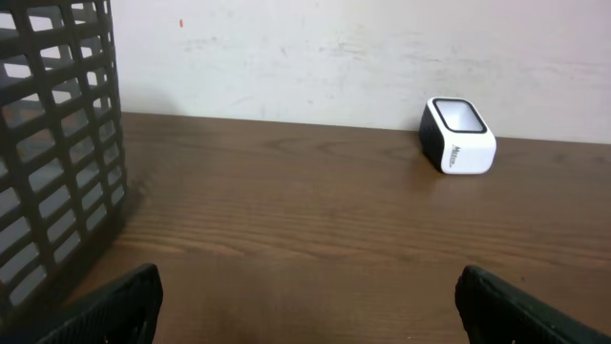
| greater camera distance (pixel (565,326), pixel (357,16)) | pixel (357,16) |
| measured distance pixel (565,326) to pixel (357,16) (millimetres) | 551 |
| dist pixel (502,107) to pixel (102,252) (millimetres) | 695 |
| measured distance pixel (367,325) to pixel (5,94) (millimetres) | 296 |
| lens-to-pixel (102,252) distance (millimetres) | 310 |
| pixel (5,94) camera range (millimetres) | 170 |
| pixel (502,107) depth (millimetres) | 608 |
| camera range to pixel (367,325) (millimetres) | 266 |
